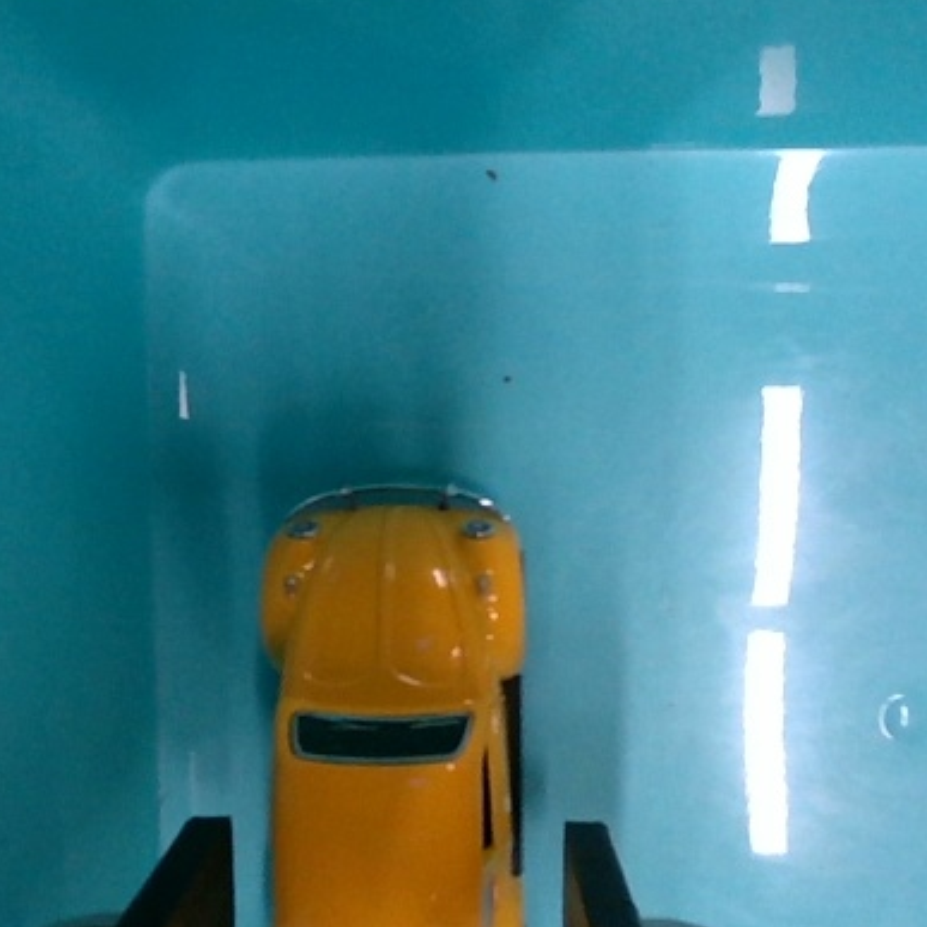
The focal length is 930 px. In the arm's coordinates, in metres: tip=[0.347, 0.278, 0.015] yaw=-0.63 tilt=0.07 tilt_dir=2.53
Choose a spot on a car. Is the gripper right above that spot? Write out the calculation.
Car: pixel (394, 748)
Going straight down, the gripper lands at: (397, 866)
Error right in the image ≈ 0.003 m
Error up in the image ≈ 0.028 m
Image right, in the arm's axes = (cos(yaw), sin(yaw)) = (cos(-0.63), sin(-0.63)) = (0.808, -0.589)
Image up, in the arm's axes = (-sin(yaw), cos(yaw)) = (0.589, 0.808)
Move = error right × image right + error up × image up = 0.003 × (0.808, -0.589) + 0.028 × (0.589, 0.808) = (0.019, 0.021) m
Goal = tip + move = (0.347, 0.278) + (0.019, 0.021) = (0.366, 0.299) m
Length of the move = √(0.019² + 0.021²) = 0.028 m
Lined up (within 0.02 m)? 0.028 ≥ 0.02, so no
